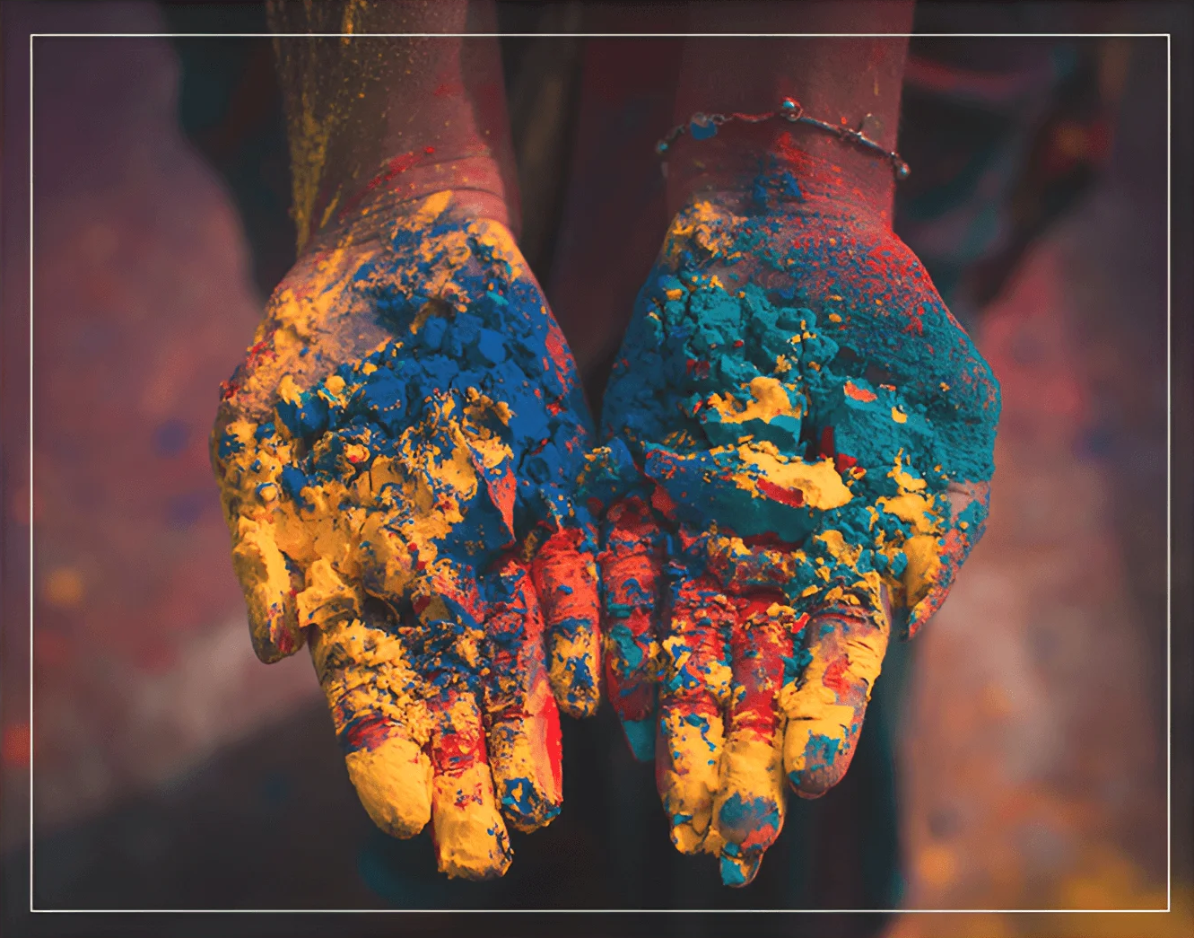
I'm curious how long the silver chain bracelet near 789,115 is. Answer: Somewhere around 5.9 cm.
